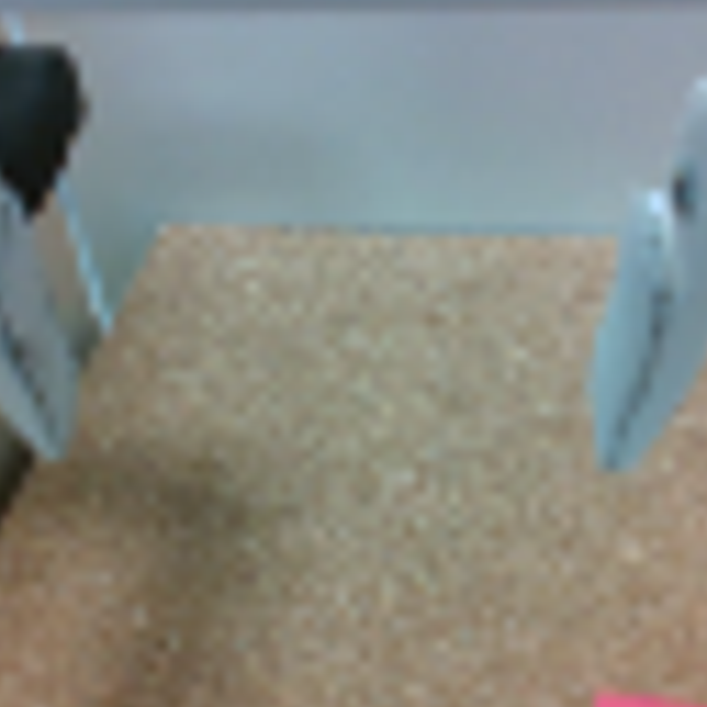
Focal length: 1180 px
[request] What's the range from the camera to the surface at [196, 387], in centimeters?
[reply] I'd estimate 41.6 cm.
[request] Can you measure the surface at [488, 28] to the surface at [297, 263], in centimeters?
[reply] About 11.4 cm, straight-line.
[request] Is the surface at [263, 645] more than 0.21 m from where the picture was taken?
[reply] yes
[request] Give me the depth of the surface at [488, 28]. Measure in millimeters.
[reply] It's about 442 mm away.
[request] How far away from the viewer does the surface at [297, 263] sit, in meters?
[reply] Around 0.469 m.
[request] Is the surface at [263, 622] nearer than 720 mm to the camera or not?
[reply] yes
